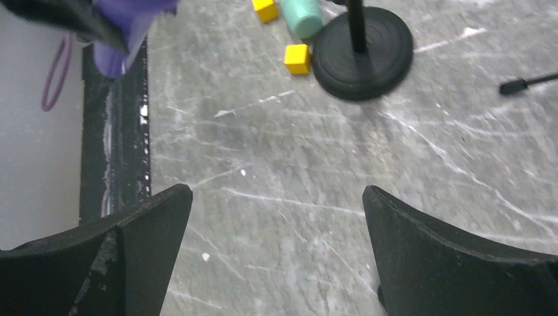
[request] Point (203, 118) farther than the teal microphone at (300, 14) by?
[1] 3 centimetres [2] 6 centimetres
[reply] 2
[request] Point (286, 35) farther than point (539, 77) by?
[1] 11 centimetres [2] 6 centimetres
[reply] 1
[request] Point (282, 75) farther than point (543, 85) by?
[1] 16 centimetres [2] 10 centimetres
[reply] 2
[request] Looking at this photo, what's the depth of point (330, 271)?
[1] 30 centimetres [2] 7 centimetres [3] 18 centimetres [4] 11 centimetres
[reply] 1
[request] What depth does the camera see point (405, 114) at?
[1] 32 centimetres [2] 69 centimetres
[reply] 1
